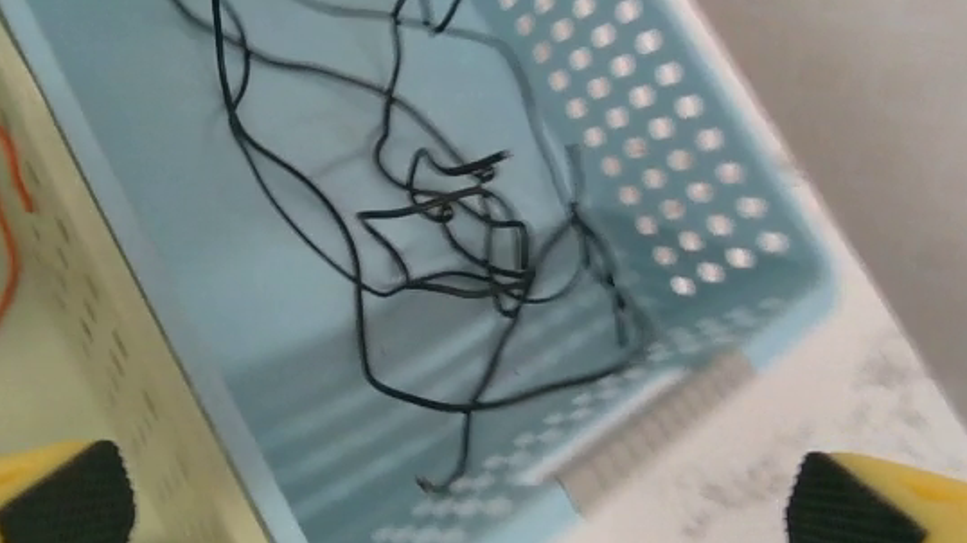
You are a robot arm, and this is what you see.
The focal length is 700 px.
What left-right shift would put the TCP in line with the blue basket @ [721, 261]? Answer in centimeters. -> 10.2 cm to the right.
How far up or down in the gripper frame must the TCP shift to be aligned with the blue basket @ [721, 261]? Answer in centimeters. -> 6.1 cm down.
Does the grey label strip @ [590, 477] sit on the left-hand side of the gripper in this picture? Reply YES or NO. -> NO.
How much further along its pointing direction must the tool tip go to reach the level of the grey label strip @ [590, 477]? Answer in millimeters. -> Approx. 60 mm.
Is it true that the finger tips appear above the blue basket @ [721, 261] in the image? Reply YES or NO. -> NO.
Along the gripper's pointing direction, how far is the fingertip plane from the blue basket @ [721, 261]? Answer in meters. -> Approx. 0.177 m.
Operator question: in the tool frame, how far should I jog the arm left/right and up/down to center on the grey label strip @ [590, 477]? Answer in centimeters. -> 3.2 cm to the right / 5.9 cm down.
